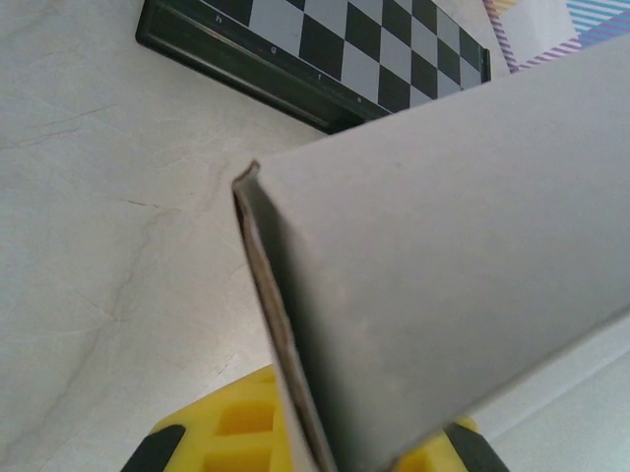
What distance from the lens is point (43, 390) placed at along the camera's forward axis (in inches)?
7.41

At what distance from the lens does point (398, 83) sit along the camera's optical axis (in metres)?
0.338

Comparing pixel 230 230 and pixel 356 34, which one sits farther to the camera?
pixel 356 34

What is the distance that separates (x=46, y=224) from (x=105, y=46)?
11.6cm

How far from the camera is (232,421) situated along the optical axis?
0.070m

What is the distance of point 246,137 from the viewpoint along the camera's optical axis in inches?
11.15

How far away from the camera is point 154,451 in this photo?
0.056 m

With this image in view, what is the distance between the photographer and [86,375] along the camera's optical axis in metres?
0.200

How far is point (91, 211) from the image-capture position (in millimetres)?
214

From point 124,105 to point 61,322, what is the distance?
0.131 metres

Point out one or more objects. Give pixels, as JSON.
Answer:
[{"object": "grey cardboard panel", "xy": [443, 256]}]

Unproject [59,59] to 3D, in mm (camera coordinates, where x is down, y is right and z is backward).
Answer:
(-101, -142, -218)

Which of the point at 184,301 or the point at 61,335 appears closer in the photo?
the point at 61,335

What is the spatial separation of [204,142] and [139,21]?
0.085 meters

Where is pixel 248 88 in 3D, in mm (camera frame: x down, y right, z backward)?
(-110, -45, -285)

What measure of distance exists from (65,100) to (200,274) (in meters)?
0.126

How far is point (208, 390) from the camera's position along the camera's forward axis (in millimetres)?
236

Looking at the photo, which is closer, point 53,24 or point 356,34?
point 53,24
